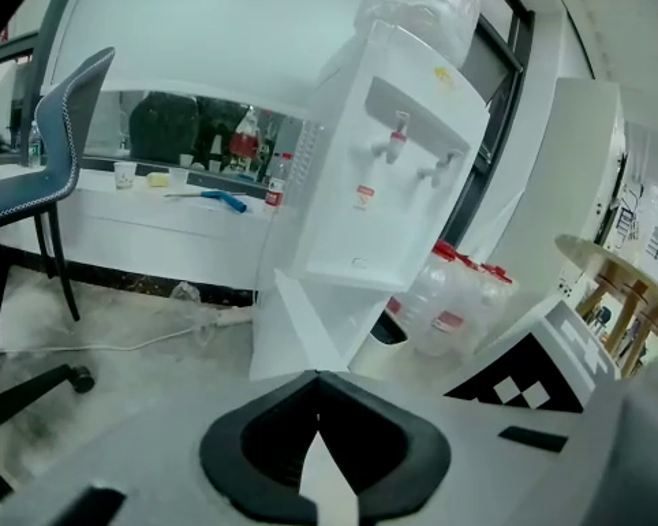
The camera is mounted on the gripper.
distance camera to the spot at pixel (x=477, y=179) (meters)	1.236
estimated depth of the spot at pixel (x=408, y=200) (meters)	0.392
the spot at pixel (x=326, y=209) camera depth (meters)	0.348
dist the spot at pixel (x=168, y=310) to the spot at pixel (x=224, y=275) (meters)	0.248
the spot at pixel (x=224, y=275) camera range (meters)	0.695
